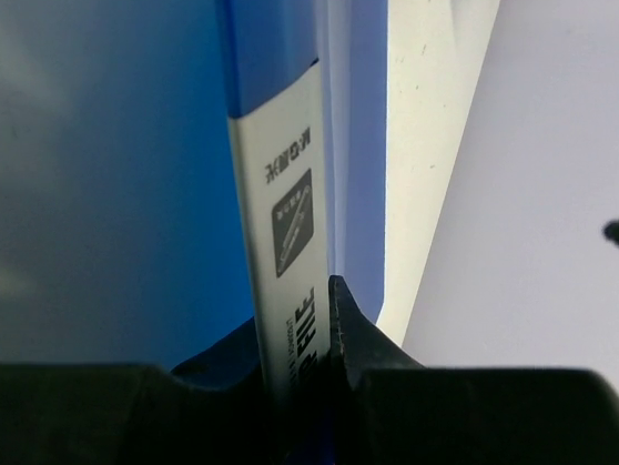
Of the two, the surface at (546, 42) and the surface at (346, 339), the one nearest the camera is the surface at (346, 339).
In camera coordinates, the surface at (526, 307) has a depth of 55cm.
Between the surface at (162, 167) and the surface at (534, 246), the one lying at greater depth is the surface at (534, 246).
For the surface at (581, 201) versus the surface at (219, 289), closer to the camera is the surface at (219, 289).
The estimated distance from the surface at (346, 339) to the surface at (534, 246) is 55cm.
